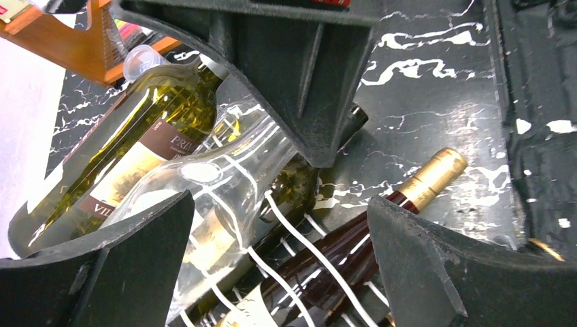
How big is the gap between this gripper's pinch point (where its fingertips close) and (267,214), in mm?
133

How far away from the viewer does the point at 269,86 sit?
0.14 m

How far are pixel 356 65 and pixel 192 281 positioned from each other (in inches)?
6.52

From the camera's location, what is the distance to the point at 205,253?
188mm

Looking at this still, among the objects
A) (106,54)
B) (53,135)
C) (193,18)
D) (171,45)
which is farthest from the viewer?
(53,135)

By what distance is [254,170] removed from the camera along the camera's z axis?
0.20 meters

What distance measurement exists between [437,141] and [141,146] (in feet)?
0.93

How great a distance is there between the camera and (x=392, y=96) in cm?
33.4

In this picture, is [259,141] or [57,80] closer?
[259,141]

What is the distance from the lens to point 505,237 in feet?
0.88

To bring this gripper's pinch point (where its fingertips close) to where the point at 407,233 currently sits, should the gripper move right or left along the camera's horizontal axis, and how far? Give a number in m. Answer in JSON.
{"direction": "right", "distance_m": 0.045}

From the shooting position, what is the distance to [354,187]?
0.33 metres

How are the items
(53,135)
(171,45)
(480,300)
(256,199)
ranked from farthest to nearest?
(53,135) → (171,45) → (256,199) → (480,300)

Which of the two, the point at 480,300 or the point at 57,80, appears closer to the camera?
the point at 480,300

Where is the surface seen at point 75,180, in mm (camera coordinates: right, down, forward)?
(-164, 11, 231)

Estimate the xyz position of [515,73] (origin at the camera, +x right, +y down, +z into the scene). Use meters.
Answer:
(0.237, -0.095, 0.296)

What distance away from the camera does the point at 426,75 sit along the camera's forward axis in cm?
32.6

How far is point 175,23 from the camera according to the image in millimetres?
112

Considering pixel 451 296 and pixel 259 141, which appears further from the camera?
pixel 259 141

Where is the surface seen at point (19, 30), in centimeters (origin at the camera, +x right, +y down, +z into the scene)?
(-34.0, -17.4, 37.4)

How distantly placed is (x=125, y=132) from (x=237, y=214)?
0.12 m

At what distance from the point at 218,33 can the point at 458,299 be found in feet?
0.38

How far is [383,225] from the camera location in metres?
0.13

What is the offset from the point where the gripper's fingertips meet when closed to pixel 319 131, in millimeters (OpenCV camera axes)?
(21, -36, 1)

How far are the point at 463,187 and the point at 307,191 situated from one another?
15.5cm

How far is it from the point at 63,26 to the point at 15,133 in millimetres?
224

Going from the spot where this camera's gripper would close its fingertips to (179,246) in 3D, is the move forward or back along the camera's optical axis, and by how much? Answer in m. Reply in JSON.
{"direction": "back", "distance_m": 0.018}
